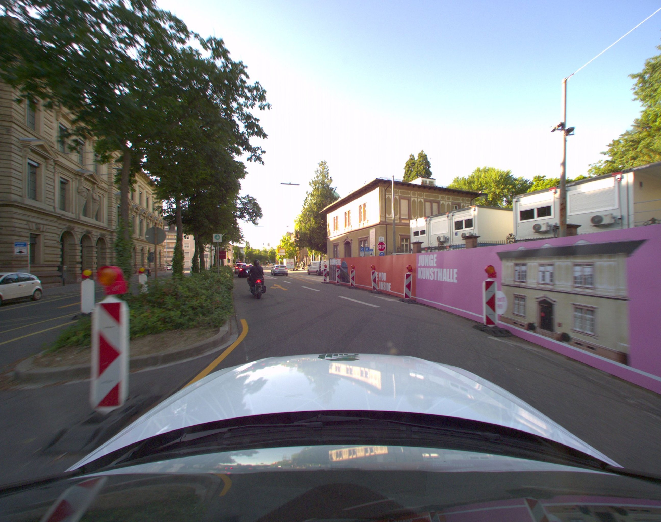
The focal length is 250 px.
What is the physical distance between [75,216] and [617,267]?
3394 cm

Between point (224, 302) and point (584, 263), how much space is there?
7.68 m

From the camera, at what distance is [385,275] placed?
514 inches

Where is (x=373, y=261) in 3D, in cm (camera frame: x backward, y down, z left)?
(-1417, 10, -221)

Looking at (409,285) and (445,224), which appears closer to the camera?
(409,285)

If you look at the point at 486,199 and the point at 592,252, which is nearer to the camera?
the point at 592,252

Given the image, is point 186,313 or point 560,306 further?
point 186,313

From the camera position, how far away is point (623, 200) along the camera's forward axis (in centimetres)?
1141

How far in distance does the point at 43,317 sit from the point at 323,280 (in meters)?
16.8

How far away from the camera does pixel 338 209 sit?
37759 millimetres

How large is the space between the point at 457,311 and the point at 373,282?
6.37 meters

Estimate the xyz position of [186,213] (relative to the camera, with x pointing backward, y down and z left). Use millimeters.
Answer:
(-15335, -2815, 9205)

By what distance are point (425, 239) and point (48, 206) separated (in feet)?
101

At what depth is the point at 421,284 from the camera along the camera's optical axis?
9.80m

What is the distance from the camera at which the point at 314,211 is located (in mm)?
43079

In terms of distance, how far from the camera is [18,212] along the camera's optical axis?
16226 mm

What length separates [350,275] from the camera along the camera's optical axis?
15630 millimetres

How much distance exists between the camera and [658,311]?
2859 mm

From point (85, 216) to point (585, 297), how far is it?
114ft

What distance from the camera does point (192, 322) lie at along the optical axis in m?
5.42

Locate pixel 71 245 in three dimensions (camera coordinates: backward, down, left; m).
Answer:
(-22.34, -1.26, 23.79)

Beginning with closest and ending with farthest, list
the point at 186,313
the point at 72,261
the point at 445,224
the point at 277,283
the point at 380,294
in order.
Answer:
the point at 186,313
the point at 380,294
the point at 277,283
the point at 445,224
the point at 72,261

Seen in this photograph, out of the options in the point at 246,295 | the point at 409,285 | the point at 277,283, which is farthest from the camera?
the point at 277,283
